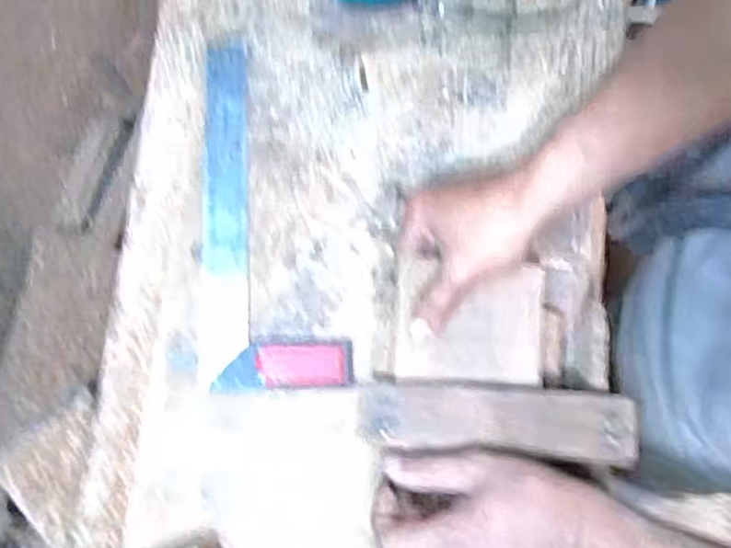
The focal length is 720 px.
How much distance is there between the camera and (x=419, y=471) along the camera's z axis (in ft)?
1.570

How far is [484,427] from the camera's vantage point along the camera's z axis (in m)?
0.493

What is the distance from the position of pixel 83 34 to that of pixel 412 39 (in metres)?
1.201

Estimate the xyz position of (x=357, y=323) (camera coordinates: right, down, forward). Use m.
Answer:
(-0.007, 0.041, 0.606)

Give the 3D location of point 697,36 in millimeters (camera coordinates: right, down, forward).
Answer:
(166, -119, 360)

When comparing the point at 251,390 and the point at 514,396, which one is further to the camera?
the point at 251,390

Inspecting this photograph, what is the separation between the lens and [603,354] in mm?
524

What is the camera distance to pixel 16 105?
1541 millimetres

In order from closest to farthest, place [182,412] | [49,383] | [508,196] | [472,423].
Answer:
[508,196], [472,423], [182,412], [49,383]

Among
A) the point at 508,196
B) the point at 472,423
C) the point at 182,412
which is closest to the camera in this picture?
the point at 508,196

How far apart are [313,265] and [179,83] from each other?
8.05 inches

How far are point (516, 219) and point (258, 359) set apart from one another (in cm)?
26.3

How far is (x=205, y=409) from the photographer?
592mm

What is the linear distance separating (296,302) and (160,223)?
14.5 cm

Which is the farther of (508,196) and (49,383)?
(49,383)

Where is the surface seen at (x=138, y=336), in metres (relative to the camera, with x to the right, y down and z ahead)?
(-0.198, 0.054, 0.629)

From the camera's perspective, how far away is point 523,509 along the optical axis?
17.15 inches

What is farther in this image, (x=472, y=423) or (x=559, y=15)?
(x=559, y=15)

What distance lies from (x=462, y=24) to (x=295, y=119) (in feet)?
0.561

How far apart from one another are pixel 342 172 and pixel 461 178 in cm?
10.4

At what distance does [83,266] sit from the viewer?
106.1 cm

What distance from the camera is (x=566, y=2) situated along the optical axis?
0.645 meters

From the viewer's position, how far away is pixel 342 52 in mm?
631
